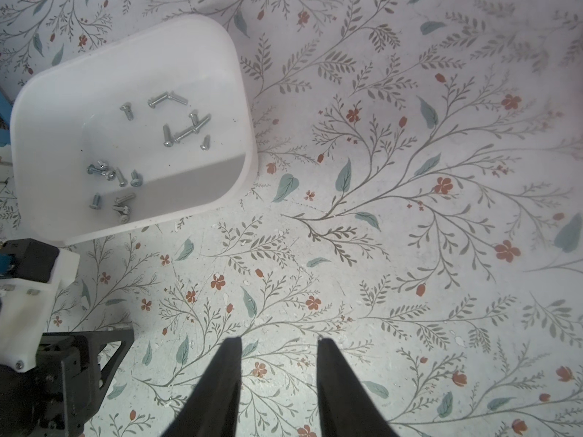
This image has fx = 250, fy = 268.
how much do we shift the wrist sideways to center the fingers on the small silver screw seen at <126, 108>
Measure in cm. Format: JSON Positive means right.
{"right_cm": -17.8}
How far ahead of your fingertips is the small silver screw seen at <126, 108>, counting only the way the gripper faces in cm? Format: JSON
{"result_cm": 24.0}
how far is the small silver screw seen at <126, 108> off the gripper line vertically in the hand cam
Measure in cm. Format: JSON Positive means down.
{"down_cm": -6.3}
